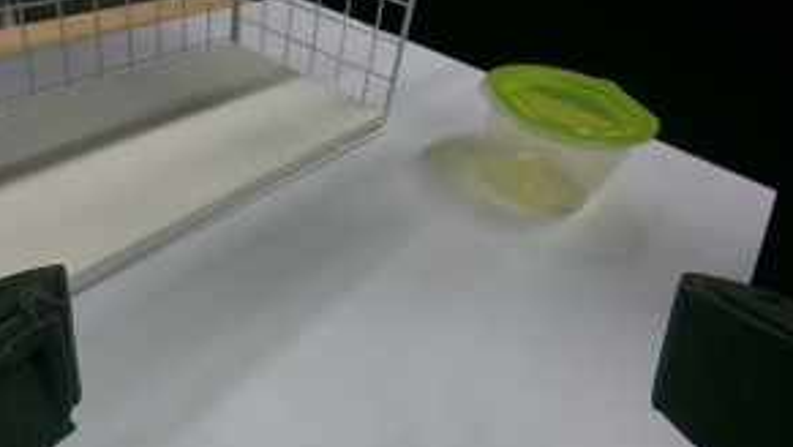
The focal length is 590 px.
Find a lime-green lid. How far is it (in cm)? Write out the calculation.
Pixel: (568, 104)
Opposite edges: (483, 85), (658, 129)
Size in the image = √((658 - 483)² + (129 - 85)²) = 180 px
Actual size ≈ 10.9 cm
Depth = focal length × actual size / size in the image = 590 × 10.9 / 180 = 35.7 cm
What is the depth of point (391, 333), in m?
0.28
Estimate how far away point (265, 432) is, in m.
0.23
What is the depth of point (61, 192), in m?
0.30
